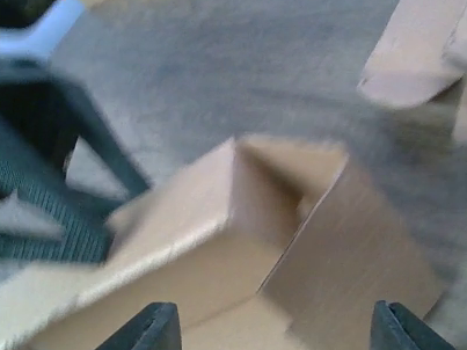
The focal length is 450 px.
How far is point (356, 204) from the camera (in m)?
0.151
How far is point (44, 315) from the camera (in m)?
0.165
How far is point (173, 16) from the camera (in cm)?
49.1
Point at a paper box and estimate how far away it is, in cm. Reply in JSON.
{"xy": [337, 253], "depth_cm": 15.0}
